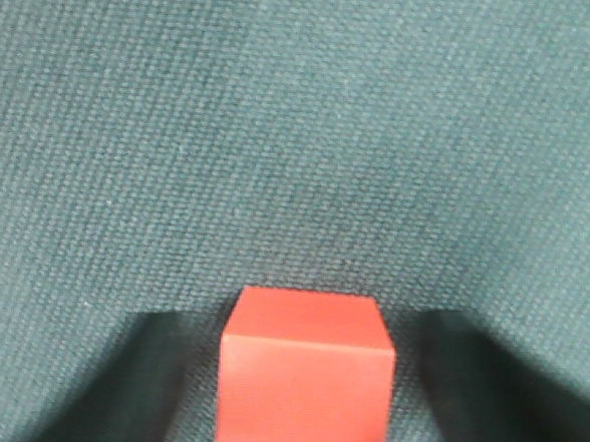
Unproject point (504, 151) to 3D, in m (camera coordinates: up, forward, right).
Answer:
(0.017, 0.123, 0.052)

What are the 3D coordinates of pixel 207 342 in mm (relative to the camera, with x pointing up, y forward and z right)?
(-32, 130, -23)

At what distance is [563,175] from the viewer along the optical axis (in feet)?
0.408

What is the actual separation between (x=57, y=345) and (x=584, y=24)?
0.505 ft

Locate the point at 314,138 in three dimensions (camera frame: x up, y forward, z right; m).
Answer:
(0.021, 0.123, 0.005)

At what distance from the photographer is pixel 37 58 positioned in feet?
0.392

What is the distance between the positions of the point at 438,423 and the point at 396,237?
0.148 feet

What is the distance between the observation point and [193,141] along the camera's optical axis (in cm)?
12.3

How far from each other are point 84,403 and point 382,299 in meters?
0.075

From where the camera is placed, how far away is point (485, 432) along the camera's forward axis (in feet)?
0.259

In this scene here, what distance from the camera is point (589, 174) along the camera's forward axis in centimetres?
12.4

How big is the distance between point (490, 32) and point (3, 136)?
0.121 meters

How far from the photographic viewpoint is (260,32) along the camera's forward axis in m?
0.119

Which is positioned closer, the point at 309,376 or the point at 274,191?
the point at 309,376

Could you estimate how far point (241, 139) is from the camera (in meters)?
0.123

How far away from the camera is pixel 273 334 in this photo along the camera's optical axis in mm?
96

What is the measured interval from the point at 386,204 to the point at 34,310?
0.094 metres

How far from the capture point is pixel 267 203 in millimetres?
125

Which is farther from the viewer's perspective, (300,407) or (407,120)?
(407,120)

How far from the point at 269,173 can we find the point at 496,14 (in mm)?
67

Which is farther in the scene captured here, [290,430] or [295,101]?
[295,101]
